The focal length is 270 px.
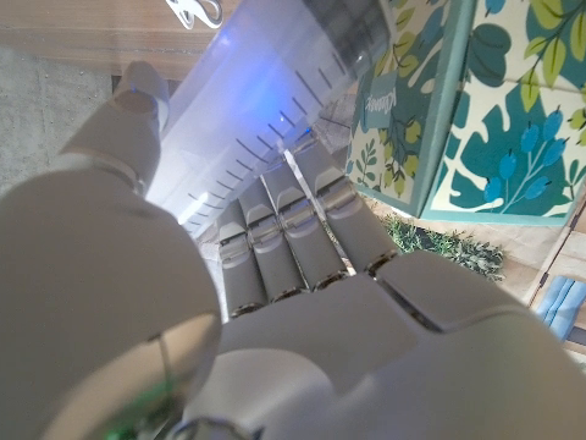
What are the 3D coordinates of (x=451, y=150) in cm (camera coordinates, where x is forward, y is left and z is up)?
(15.1, -8.5, 3.4)

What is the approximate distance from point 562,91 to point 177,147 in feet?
0.66

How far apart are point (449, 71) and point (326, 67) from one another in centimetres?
9.2

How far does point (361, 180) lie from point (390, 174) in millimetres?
42

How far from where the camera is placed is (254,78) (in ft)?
0.30

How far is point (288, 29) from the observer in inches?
3.30

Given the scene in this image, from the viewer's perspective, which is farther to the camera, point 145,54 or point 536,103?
point 145,54

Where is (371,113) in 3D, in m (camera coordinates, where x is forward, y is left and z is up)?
(0.209, -0.059, 0.074)

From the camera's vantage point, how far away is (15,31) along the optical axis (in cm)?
42.1

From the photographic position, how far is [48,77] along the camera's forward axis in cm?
65.4

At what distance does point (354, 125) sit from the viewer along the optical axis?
238 millimetres

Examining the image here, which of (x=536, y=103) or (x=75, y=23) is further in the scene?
(x=75, y=23)

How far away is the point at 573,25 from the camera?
0.15m

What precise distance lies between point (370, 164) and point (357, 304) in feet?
0.52

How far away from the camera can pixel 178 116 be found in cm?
10.6

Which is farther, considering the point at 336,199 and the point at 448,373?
the point at 336,199

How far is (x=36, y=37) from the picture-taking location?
443mm
